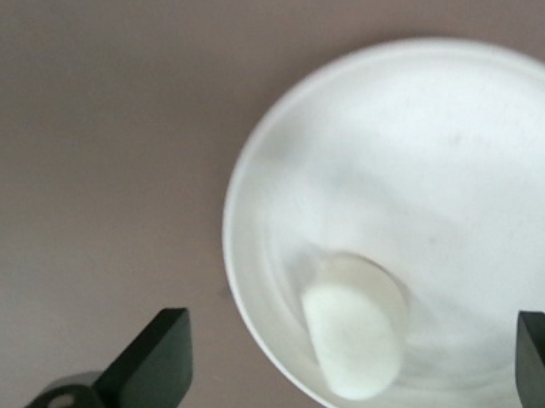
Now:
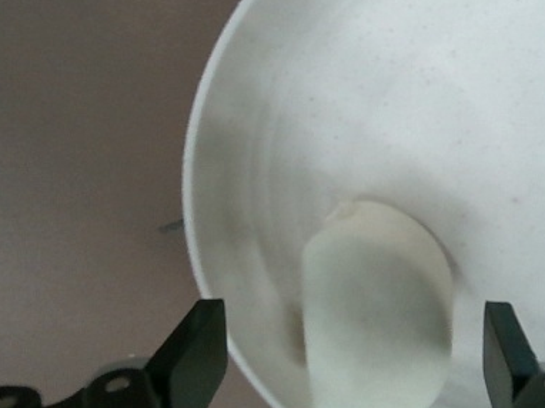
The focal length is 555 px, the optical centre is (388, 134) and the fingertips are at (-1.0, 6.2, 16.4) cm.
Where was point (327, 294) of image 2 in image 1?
[323, 322]
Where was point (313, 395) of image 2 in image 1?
[326, 381]
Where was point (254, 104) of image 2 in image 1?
[261, 211]
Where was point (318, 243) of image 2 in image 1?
[315, 291]
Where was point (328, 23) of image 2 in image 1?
[295, 154]
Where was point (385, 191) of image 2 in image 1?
[351, 248]
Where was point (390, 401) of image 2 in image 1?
[370, 378]
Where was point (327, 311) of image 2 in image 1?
[324, 332]
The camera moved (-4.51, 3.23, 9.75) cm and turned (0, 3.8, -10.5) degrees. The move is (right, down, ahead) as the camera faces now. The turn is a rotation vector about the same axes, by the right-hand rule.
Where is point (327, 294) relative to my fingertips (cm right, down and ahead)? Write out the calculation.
Match in image 1: (323, 322)
Lens distortion: small
Corrected for the turn = (323, 322) rotated by (0, -3.8, 10.5) degrees = (252, 306)
Disparity in x = 252 - 327 = -75 px
Pixels from centre = 252 - 388 = -136 px
Depth = (focal length × move right - pixels from centre × move ahead) / disparity = (555 × (-4.51) - (-136) × 9.75) / (-75) = (-2503.05 - (-1326)) / (-75) = -1177.05 / (-75) = 15.7 cm
Right of the camera = (x - centre x) × depth / focal length = (327 - 388) × 15.7 / 555 = -1.7 cm
Down from the camera = (y - centre y) × depth / focal length = (294 - 134) × 15.7 / 555 = 4.5 cm
From the fingertips = (right, down, depth) - fingertips = (-1.7, 4.5, 15.7) - (-1.0, 6.2, 16.4) = (-0.7, -1.7, -0.7) cm
Between the fingers? maybe
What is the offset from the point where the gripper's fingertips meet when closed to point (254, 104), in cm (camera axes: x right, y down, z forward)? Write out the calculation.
Match in image 1: (261, 211)
Lens distortion: small
Corrected for the turn = (261, 211) rotated by (0, -3.8, 10.5) degrees = (210, 184)
Disparity in y = 184 - 104 = 80 px
Pixels from centre = 184 - 134 = 50 px
Depth = (focal length × move down - pixels from centre × move ahead) / disparity = (555 × 3.23 - 50 × 9.75) / 80 = (1792.65 - 487.5) / 80 = 1305.15 / 80 = 16.3 cm
Right of the camera = (x - centre x) × depth / focal length = (254 - 388) × 16.3 / 555 = -3.9 cm
Down from the camera = (y - centre y) × depth / focal length = (104 - 134) × 16.3 / 555 = -0.9 cm
From the fingertips = (right, down, depth) - fingertips = (-3.9, -0.9, 16.3) - (-1.0, 6.2, 16.4) = (-2.9, -7.1, -0.1) cm
Between the fingers? no
